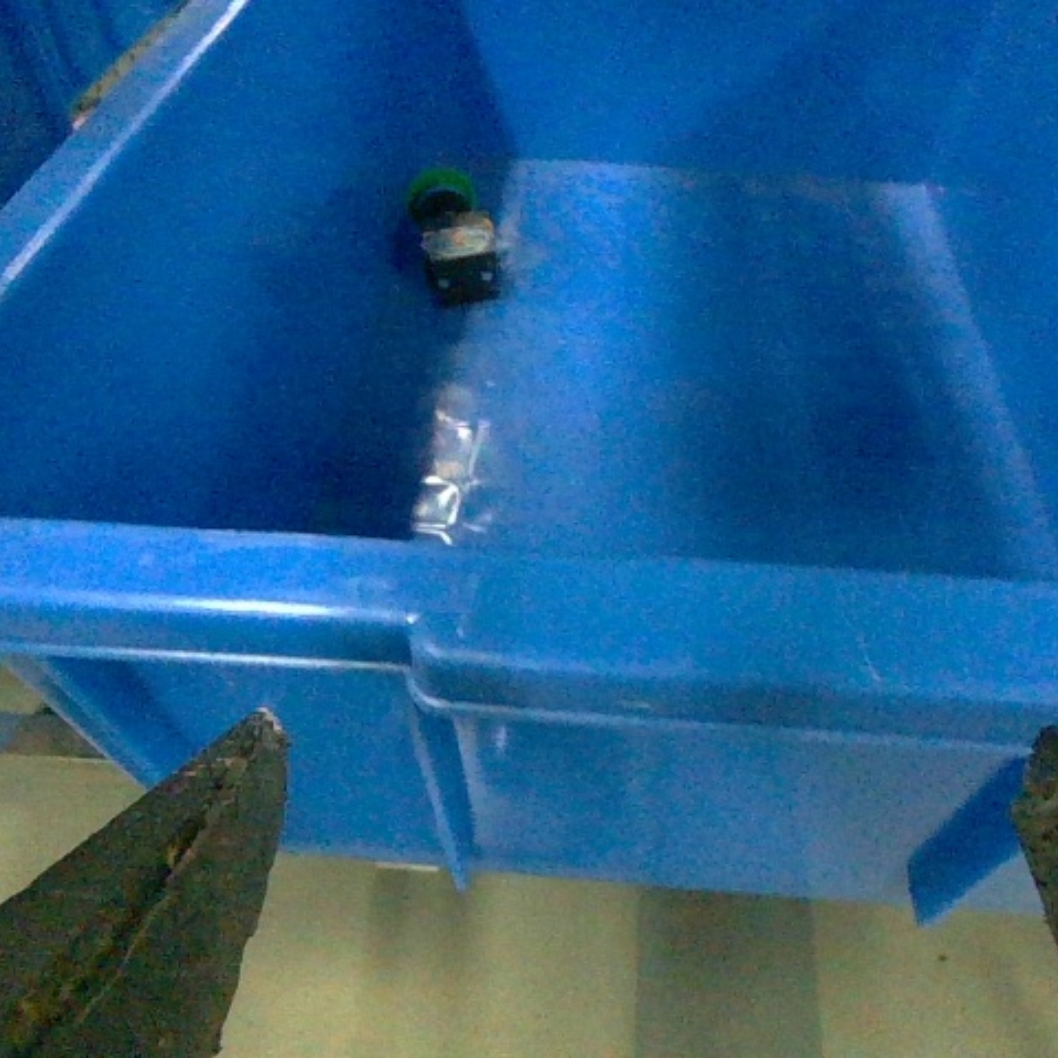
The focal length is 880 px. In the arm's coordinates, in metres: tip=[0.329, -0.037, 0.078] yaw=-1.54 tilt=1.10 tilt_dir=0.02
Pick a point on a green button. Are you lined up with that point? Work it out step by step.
Green button: pixel (448, 228)
Spot straight below the gripper: (590, 977)
Error right in the picture ≈ -0.075 m
Error up in the picture ≈ 0.358 m
Picture right, in the arm's axes = (cos(yaw), sin(yaw)) = (cos(-1.54), sin(-1.54)) = (0.031, -1.000)
Picture up, in the arm's axes = (-sin(yaw), cos(yaw)) = (1.000, 0.031)
Move = error right * picture right + error up * picture up = -0.075 * (0.031, -1.000) + 0.358 * (1.000, 0.031) = (0.356, 0.086) m
New position = tip + move = (0.329, -0.037) + (0.356, 0.086) = (0.685, 0.049) m
Distance to move = sqrt(0.356^2 + 0.086^2) = 0.366 m
Lined up (within 0.02 m)? 0.366 >= 0.02, so no
